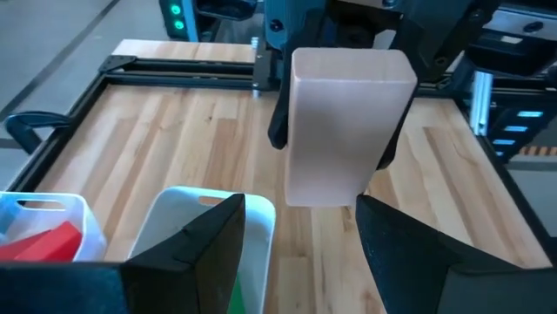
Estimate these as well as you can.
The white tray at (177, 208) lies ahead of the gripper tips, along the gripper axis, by 213 mm.
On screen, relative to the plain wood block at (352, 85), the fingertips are lower.
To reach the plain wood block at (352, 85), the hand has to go right.
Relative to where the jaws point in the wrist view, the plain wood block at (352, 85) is 47 mm up.
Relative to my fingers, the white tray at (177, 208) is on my left.
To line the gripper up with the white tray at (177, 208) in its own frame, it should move 140 mm left and 122 mm down.
